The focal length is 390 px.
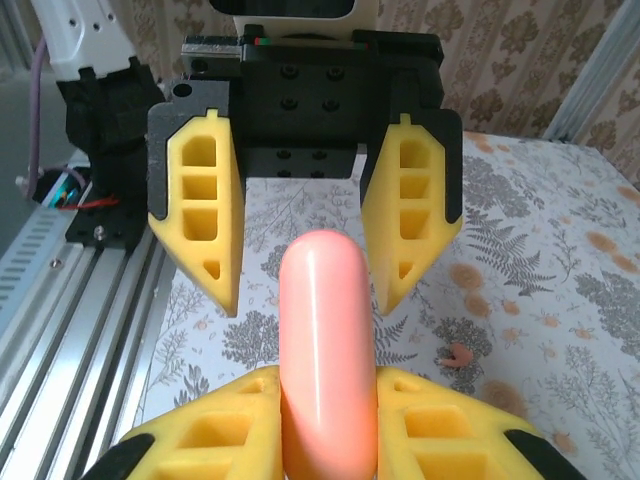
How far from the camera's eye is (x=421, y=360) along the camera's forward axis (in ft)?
1.199

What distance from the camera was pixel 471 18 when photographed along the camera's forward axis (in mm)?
663

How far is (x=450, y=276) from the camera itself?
1.472 feet

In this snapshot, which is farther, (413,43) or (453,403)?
(413,43)

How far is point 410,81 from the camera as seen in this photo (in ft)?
0.453

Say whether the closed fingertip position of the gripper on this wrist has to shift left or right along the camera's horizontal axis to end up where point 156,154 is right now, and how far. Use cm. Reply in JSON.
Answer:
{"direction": "left", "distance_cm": 5.4}

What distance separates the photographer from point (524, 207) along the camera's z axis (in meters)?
0.569

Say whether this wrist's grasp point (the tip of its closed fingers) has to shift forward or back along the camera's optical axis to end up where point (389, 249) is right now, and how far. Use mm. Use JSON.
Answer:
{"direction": "forward", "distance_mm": 36}

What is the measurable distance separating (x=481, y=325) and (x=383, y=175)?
32.3 cm

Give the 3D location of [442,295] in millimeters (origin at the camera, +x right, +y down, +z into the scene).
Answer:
(131, 61, 427)

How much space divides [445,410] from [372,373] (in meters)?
0.016

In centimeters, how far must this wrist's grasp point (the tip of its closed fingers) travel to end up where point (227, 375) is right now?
26.2

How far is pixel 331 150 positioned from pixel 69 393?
0.946 feet

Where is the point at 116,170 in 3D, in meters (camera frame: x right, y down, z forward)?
(-0.224, -0.075, 0.420)

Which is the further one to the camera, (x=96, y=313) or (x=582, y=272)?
(x=582, y=272)

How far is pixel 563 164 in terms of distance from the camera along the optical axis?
685 mm

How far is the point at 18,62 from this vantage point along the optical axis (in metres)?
0.622

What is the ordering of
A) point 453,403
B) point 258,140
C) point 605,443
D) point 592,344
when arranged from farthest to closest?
point 592,344 → point 605,443 → point 258,140 → point 453,403

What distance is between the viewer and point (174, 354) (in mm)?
335

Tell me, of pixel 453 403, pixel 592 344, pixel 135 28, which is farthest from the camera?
pixel 135 28

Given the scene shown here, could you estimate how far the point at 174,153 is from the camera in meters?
0.124

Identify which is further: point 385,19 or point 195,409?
point 385,19

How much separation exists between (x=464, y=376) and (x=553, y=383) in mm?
89

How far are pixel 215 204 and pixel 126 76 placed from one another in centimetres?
33.1

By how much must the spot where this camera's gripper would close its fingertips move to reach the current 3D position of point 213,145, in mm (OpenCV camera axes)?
(-38, -67, 36)

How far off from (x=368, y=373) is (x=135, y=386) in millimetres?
298

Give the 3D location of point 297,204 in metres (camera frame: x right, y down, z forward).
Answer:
(-0.033, -0.045, 0.502)
